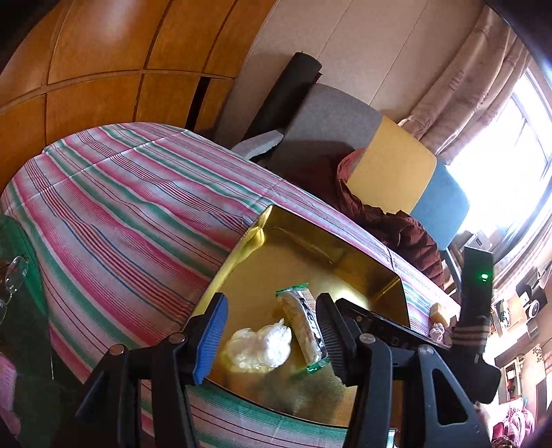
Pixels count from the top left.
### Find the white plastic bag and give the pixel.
column 257, row 350

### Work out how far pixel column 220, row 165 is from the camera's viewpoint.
Estimated at 18.7 in.

